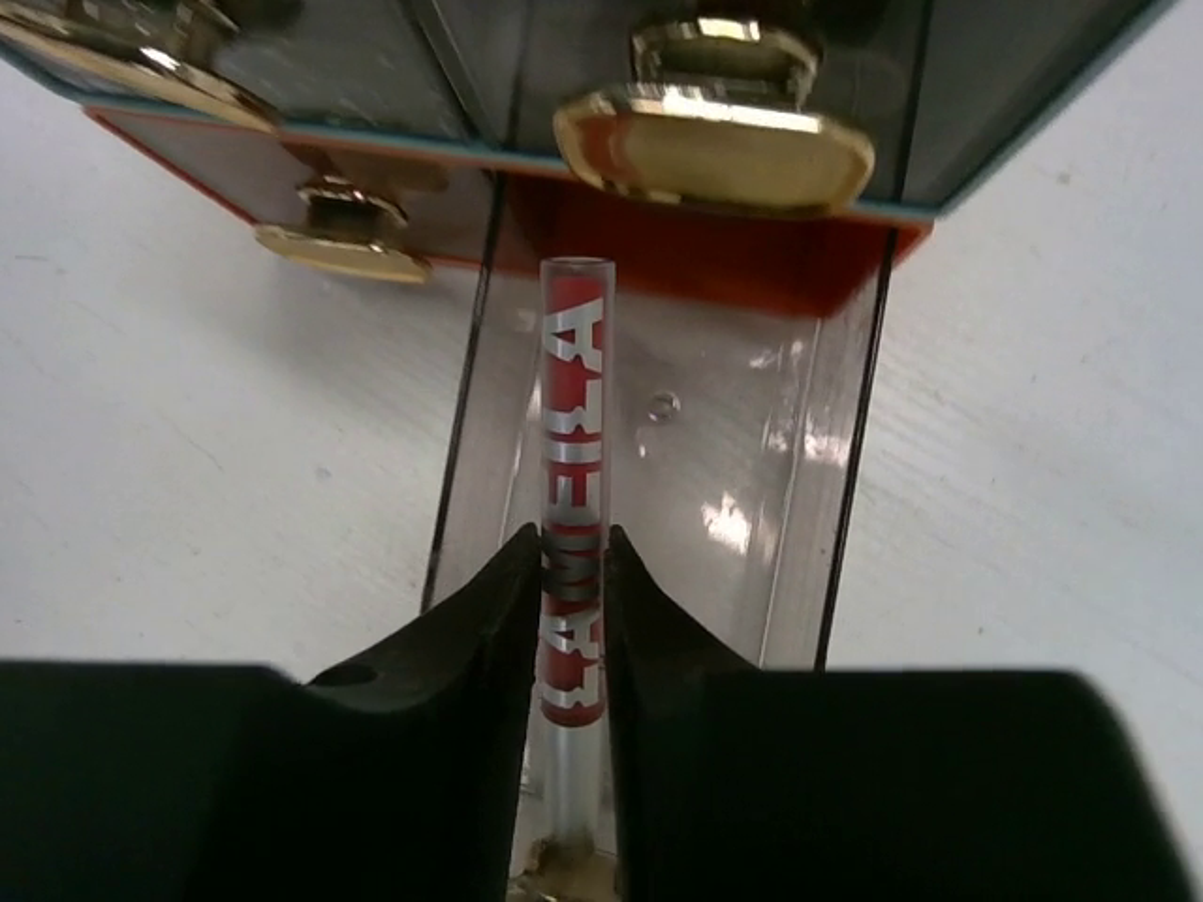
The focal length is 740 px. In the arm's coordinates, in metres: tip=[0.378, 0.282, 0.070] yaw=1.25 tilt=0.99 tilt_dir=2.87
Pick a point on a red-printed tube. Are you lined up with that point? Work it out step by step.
Red-printed tube: at (570, 414)
Spot straight below the gripper: (571, 544)
Offset right in the image ≈ 0.002 m
Offset up in the image ≈ 0.024 m
Image right, in the arm's axes = (cos(yaw), sin(yaw)) = (cos(1.25), sin(1.25)) = (0.315, 0.949)
Image up, in the arm's axes = (-sin(yaw), cos(yaw)) = (-0.949, 0.315)
Move = offset right * image right + offset up * image up = 0.002 * (0.315, 0.949) + 0.024 * (-0.949, 0.315) = (-0.022, 0.009) m
Goal = tip + move = (0.378, 0.282) + (-0.022, 0.009) = (0.356, 0.291) m
Length of the move = sqrt((-0.022)^2 + 0.009^2) = 0.024 m
Lined up (within 0.02 m)? 0.024 >= 0.02, so no
